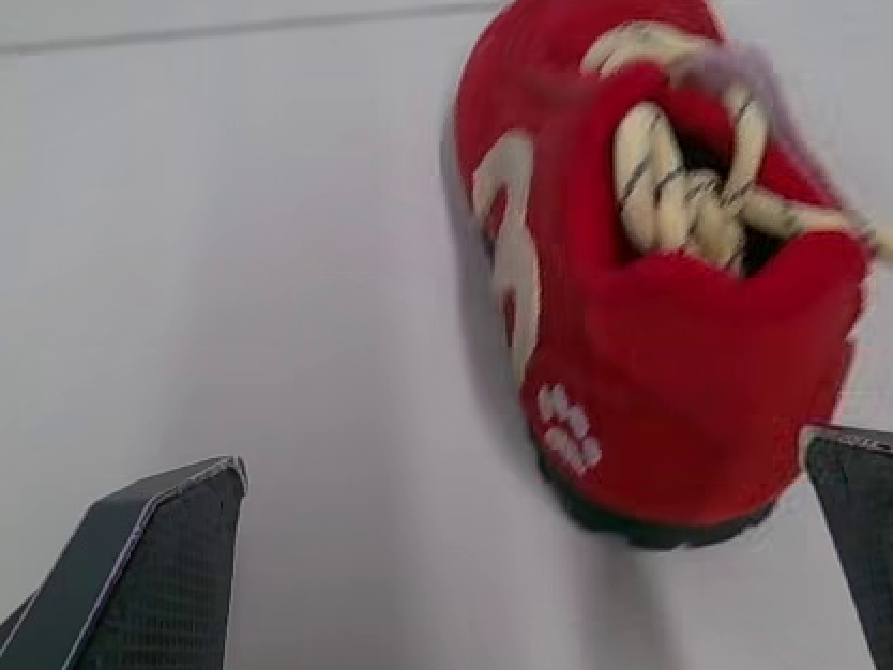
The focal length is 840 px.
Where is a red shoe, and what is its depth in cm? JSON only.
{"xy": [679, 332], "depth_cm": 12.1}
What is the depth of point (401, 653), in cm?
15.2
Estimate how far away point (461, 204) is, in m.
0.213
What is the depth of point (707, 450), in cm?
13.5
